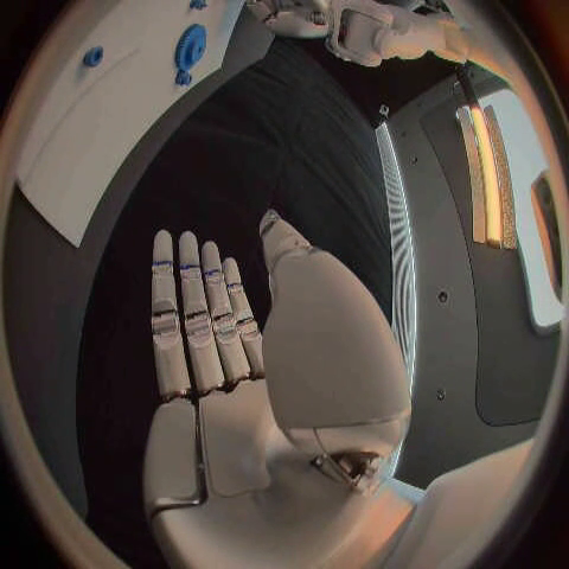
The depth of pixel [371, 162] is 1.5 meters.
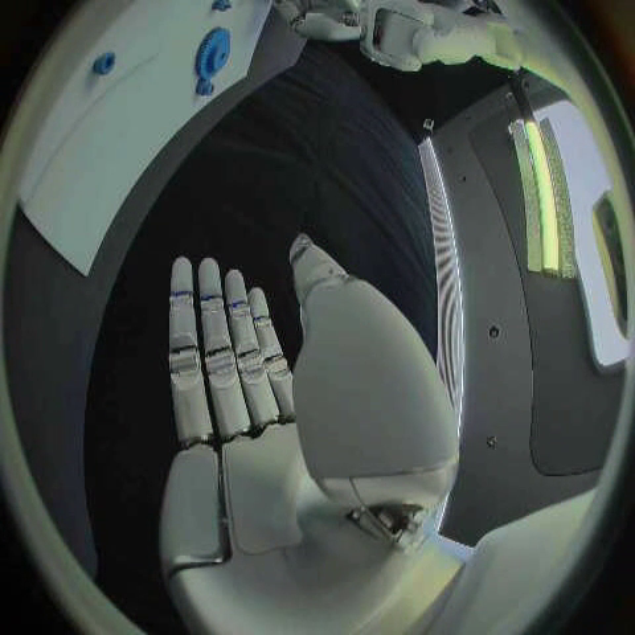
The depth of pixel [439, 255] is 1.5 meters.
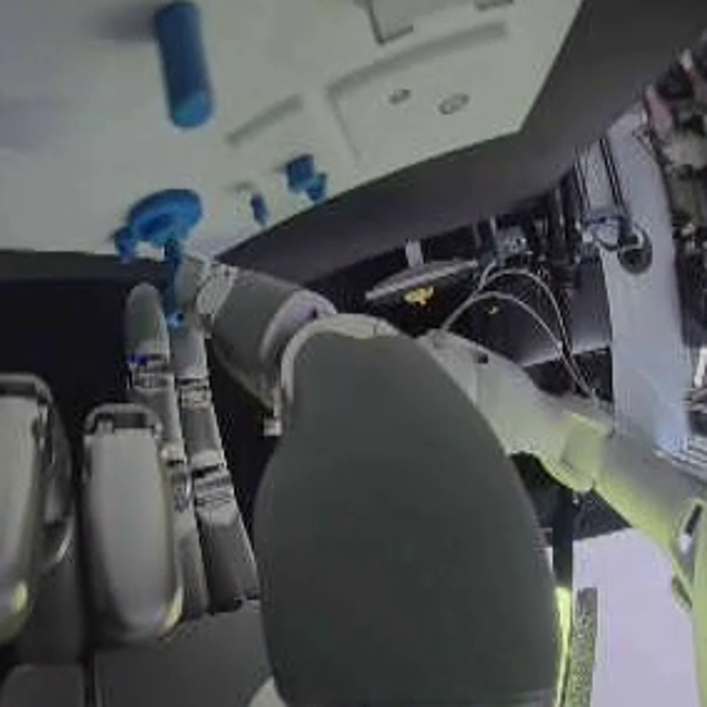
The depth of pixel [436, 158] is 0.3 meters.
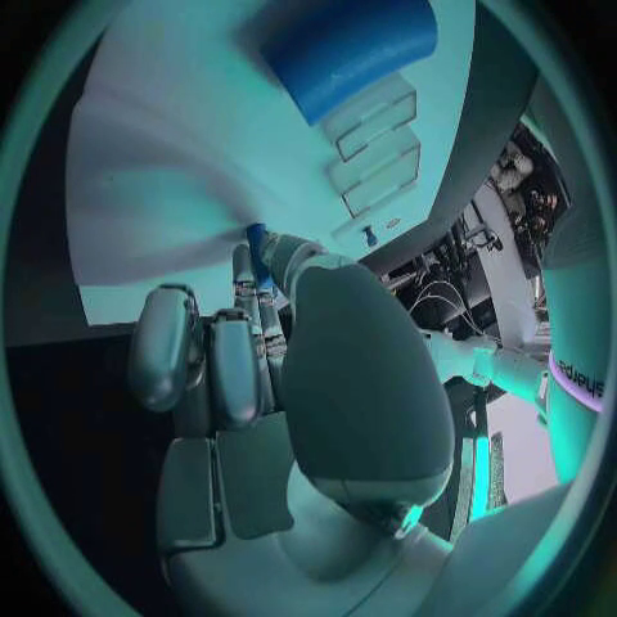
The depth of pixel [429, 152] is 0.1 meters.
